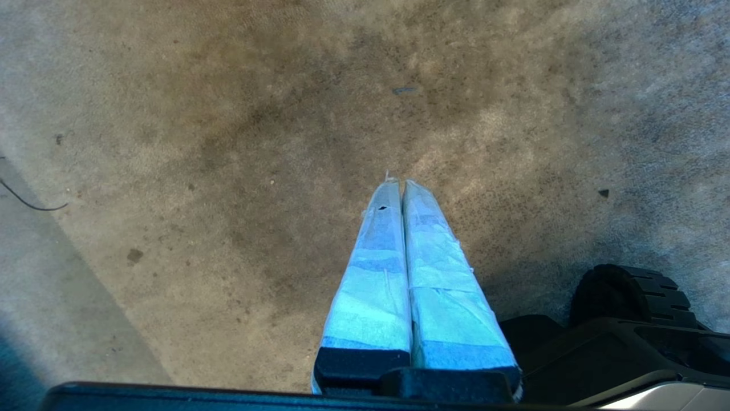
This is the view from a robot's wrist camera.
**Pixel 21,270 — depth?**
Roughly 0.533m.

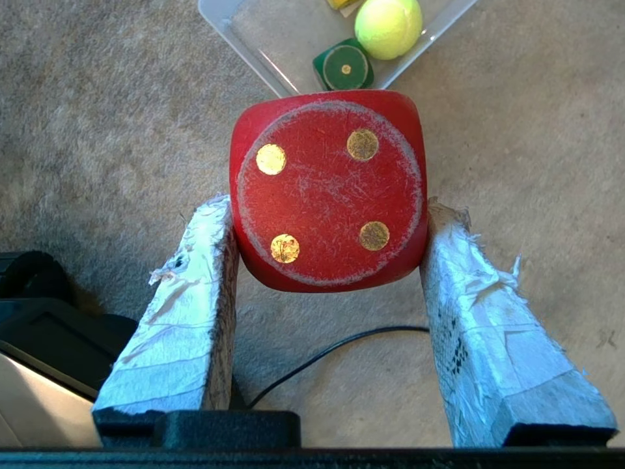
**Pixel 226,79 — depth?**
Roughly 0.465m.

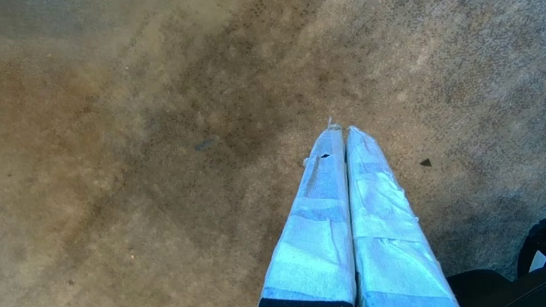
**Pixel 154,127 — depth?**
Roughly 0.509m.

